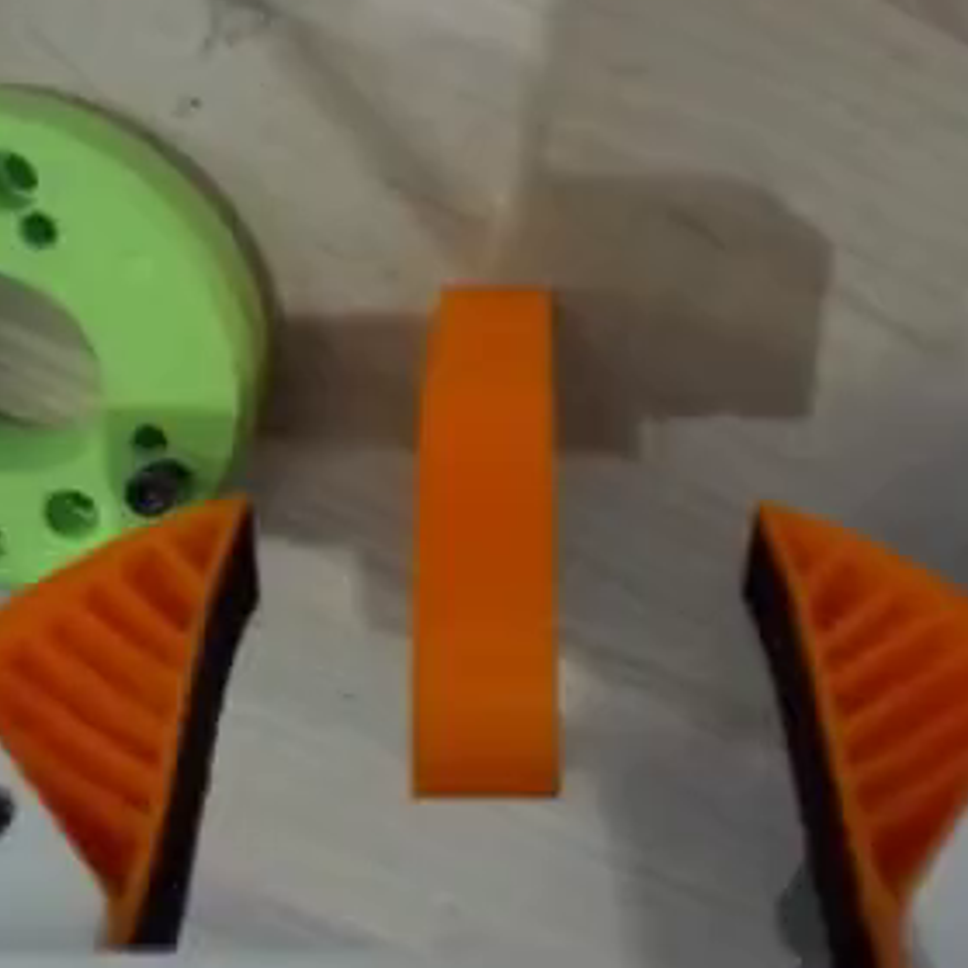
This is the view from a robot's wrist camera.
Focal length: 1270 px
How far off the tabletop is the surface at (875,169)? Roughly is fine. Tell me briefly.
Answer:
Measured up from the tabletop, the surface at (875,169) is at 0 in.
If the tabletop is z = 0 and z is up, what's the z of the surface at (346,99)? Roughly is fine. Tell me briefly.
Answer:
Measured up from the tabletop, the surface at (346,99) is at 0 in.
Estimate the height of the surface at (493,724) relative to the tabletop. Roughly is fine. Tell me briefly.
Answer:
Relative to the tabletop, the height of the surface at (493,724) is 3 in.
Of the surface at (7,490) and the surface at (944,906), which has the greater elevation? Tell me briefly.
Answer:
Of the surface at (7,490) and the surface at (944,906), the surface at (944,906) is higher.
